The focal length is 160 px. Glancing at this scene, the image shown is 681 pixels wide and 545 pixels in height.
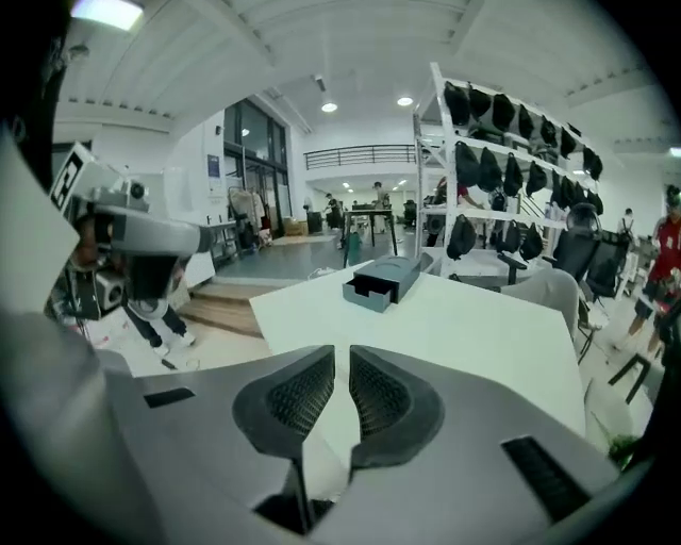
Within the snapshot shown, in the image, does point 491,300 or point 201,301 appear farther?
point 201,301

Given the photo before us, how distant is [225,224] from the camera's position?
2.523 m

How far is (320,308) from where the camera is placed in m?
0.439

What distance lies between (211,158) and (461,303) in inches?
160.12

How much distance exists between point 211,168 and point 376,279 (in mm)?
3719

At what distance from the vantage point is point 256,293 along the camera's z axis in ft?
5.793

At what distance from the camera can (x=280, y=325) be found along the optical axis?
374 millimetres

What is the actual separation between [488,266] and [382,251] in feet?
6.397

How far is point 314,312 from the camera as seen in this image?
423 mm

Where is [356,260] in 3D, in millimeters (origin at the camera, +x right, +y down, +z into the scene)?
(208, -127, 2407)

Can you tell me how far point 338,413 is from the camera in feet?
0.597

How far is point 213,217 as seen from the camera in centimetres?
249.0

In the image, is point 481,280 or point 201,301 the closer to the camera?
point 481,280

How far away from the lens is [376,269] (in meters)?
0.511

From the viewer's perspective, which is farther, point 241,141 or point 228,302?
point 241,141

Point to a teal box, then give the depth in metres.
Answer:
(384,283), 0.447 metres

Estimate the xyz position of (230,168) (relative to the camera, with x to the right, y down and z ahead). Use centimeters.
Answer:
(-278.0, -246.6, 311.6)

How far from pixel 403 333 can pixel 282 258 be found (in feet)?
9.076
